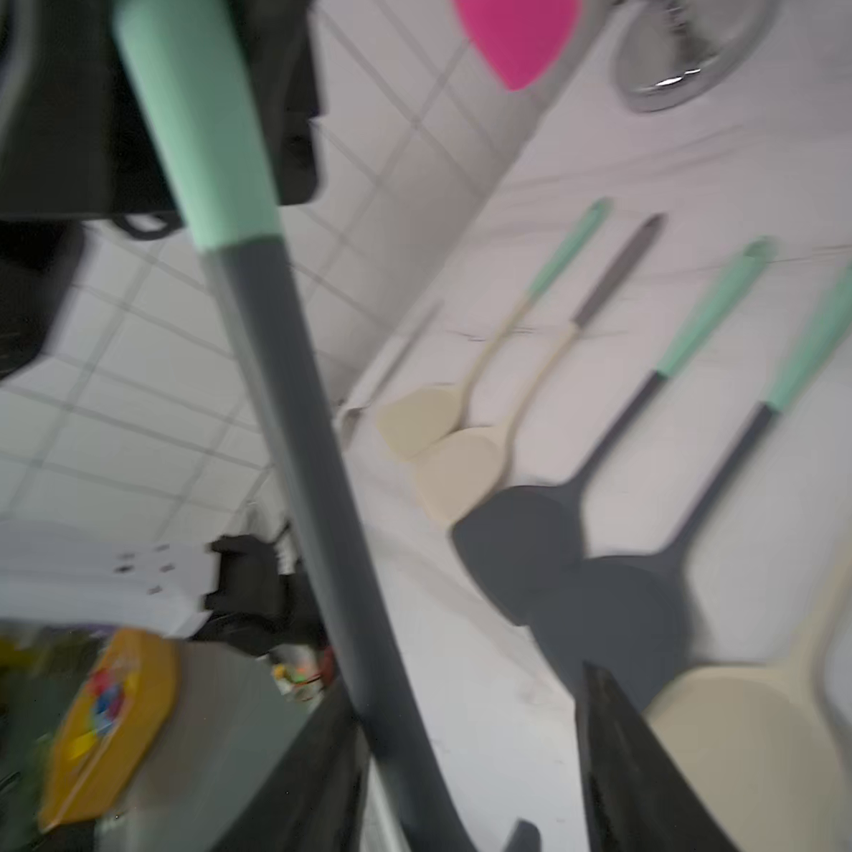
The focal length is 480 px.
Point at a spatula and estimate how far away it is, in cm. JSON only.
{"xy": [516, 539], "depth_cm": 38.1}
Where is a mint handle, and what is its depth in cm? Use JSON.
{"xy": [598, 211], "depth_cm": 47.0}
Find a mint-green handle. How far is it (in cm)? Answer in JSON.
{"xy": [846, 300], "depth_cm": 30.2}
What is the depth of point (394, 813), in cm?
8.0
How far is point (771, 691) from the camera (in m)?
0.262
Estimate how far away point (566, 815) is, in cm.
31.2
